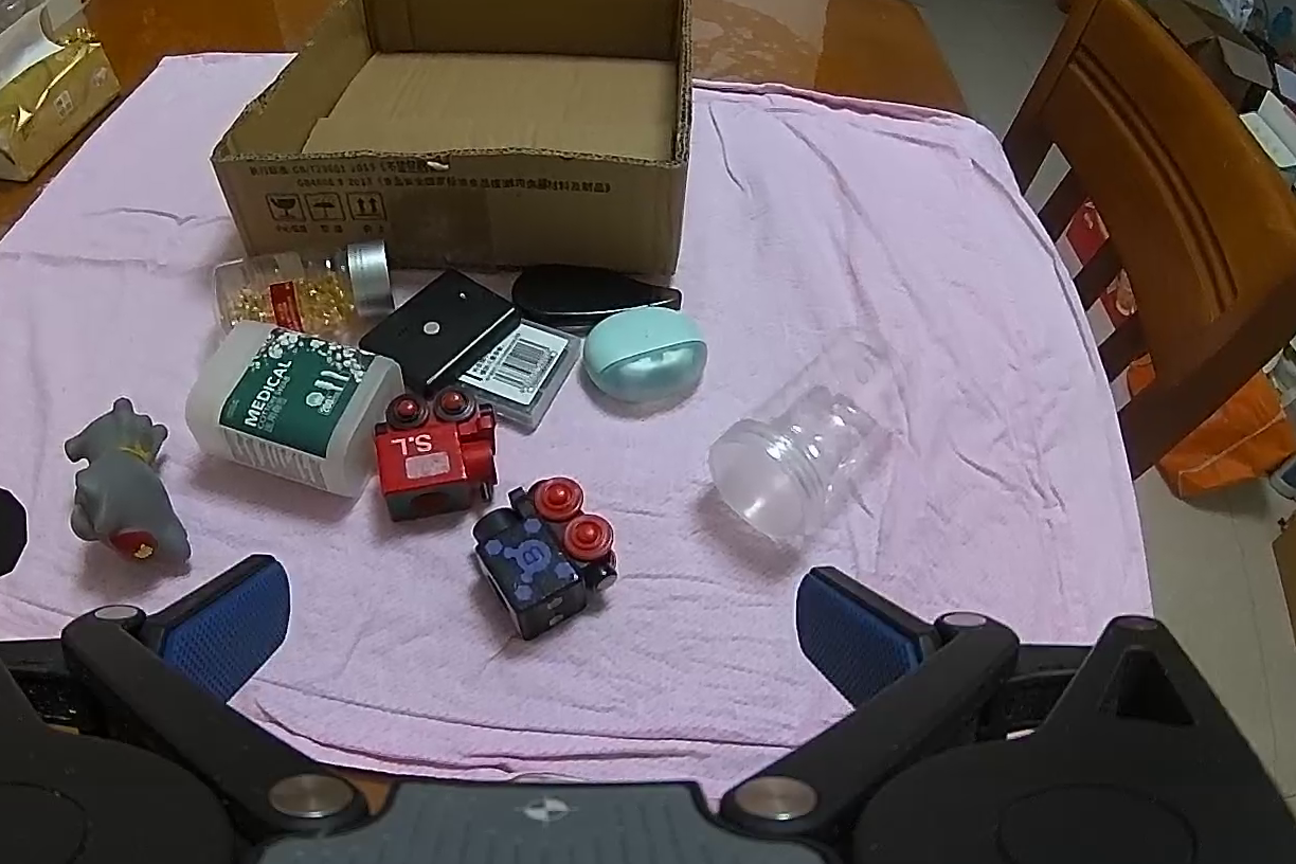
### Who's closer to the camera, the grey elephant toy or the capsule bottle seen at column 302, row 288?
the grey elephant toy

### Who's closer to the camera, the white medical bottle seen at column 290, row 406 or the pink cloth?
the white medical bottle

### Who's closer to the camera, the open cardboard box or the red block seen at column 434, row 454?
the red block

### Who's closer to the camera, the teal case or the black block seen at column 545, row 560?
the black block

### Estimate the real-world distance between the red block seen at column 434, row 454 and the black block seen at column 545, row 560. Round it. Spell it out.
seven centimetres

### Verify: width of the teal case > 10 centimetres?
no

